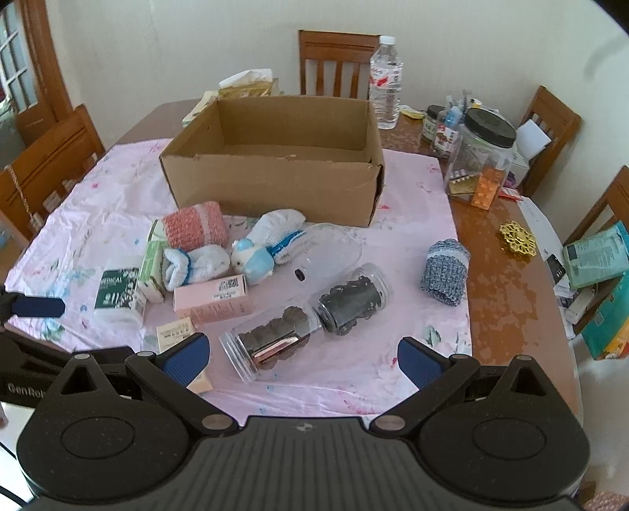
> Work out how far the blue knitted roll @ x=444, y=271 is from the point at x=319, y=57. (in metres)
1.273
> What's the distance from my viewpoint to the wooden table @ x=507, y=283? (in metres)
0.339
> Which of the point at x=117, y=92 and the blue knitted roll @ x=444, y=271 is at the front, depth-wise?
blue knitted roll @ x=444, y=271
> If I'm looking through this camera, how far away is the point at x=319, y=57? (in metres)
1.104
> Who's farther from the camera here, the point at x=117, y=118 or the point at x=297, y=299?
point at x=117, y=118
